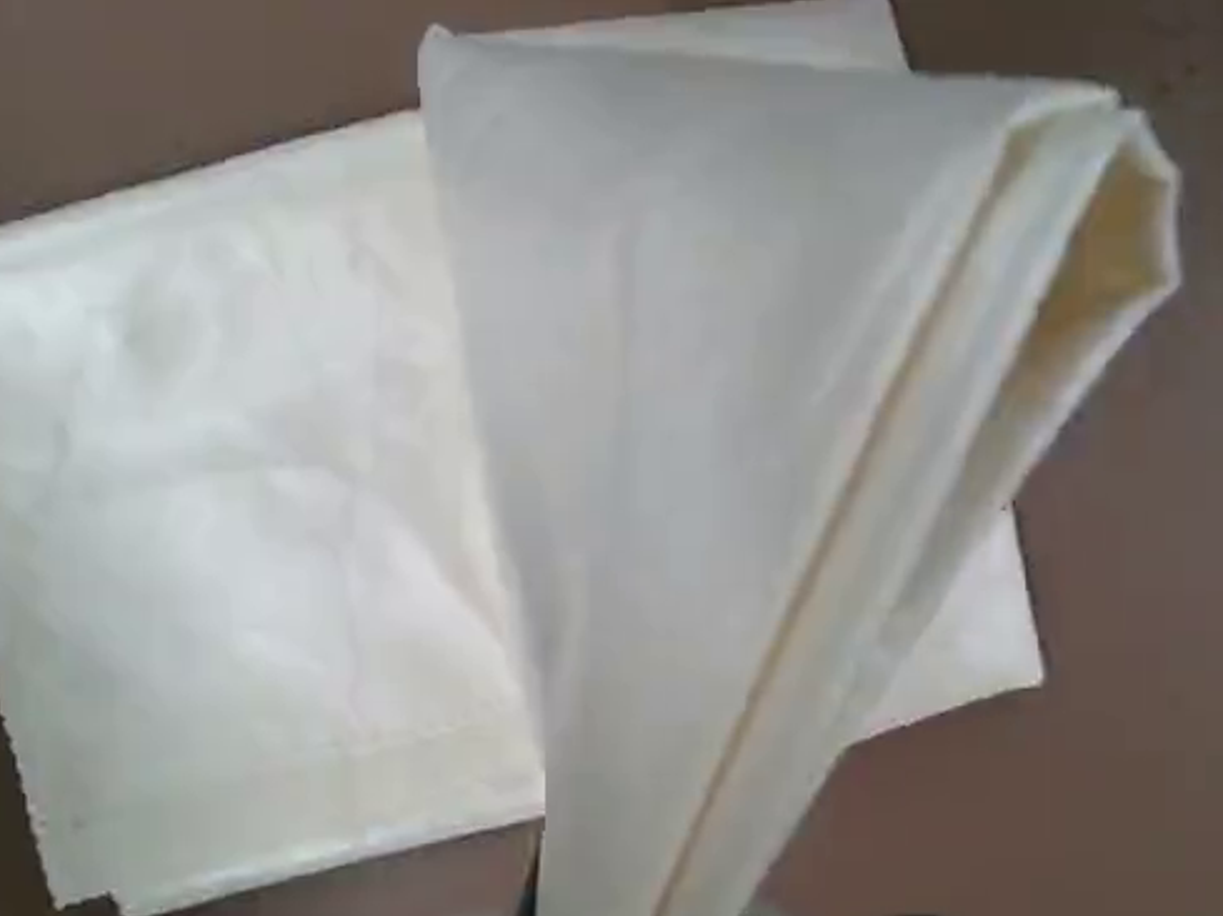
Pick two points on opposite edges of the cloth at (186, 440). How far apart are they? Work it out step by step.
Actual span ≈ 24.1 cm
Edge pixels: (124, 193), (295, 871)
Apparent span = √((295 - 124)² + (871 - 193)²) = 699 px
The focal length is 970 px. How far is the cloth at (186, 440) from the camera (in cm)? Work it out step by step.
Depth = focal length · actual span / apparent span = 970 · 24.1 / 699 = 33.4 cm
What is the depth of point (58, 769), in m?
0.34
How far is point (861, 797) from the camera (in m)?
0.36
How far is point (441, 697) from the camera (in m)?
0.34
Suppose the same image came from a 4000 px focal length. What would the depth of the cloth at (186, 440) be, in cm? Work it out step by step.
Depth = focal length · actual span / apparent span = 4000 · 24.1 / 699 = 137.9 cm
